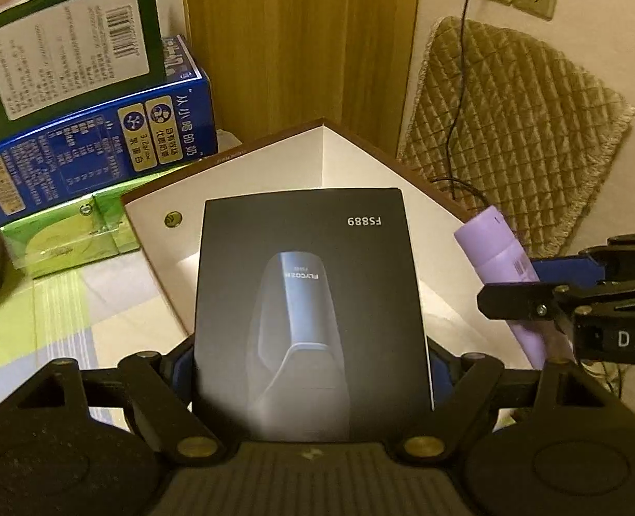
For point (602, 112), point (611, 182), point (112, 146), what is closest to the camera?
point (112, 146)

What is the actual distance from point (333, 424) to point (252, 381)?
2.8 centimetres

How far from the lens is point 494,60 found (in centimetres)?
57.8

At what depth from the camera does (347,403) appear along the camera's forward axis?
0.364 ft

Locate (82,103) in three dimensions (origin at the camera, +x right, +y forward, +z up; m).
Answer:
(-0.226, 0.301, 0.147)

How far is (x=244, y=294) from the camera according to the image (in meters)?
0.126

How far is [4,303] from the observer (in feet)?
1.223

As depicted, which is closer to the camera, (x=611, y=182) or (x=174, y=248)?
(x=174, y=248)

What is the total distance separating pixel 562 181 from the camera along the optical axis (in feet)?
1.825

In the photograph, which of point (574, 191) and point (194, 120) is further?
point (574, 191)

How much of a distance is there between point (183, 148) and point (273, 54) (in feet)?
1.050

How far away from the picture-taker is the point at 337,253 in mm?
131

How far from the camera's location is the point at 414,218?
1.257 ft

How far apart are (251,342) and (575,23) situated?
27.59 inches

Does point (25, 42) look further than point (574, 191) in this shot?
No

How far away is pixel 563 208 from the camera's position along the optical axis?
0.569 meters

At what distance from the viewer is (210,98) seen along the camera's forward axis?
0.355 meters

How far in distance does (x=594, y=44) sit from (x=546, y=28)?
97 mm

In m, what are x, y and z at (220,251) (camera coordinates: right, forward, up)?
(-0.034, 0.134, 0.002)

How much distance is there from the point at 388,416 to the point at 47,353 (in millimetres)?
393

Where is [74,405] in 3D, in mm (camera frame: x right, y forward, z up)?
(-51, 66, -32)

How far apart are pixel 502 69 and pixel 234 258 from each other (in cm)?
65.9

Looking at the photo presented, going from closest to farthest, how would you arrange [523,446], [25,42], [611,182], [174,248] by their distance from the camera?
[523,446], [25,42], [174,248], [611,182]
